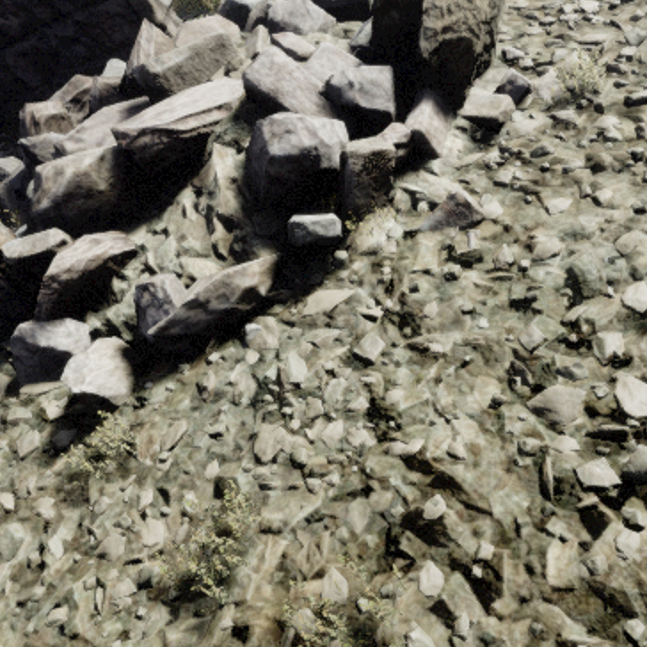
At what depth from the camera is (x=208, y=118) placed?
158 inches

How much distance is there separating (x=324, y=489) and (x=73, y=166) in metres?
2.61

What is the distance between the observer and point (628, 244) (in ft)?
9.06

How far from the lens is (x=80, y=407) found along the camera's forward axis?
11.9ft

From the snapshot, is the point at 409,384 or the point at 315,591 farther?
the point at 409,384

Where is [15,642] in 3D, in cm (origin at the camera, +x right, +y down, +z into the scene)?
(-139, 149, 281)

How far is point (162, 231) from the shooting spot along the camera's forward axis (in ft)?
13.0

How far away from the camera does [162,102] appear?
4.09 metres

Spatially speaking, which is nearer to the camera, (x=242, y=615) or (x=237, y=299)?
(x=242, y=615)

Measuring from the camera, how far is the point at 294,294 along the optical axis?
3.51 meters

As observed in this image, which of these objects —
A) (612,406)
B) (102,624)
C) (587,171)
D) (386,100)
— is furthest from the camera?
(386,100)

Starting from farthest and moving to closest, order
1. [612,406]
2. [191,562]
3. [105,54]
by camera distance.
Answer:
[105,54] > [191,562] > [612,406]

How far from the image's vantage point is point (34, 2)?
19.7 feet

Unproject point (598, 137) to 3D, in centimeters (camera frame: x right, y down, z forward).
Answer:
(172, -115, 338)

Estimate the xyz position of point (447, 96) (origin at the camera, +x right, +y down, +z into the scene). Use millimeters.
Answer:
(854, -1512, 3844)

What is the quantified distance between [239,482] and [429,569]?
1.08 m

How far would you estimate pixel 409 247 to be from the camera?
341 centimetres

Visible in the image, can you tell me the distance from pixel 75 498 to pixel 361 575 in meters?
1.72

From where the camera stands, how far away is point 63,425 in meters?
3.60

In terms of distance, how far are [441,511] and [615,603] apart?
2.47ft

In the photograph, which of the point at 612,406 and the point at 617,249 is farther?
the point at 617,249

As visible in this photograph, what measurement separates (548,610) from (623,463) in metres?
0.66

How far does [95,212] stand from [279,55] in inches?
62.4
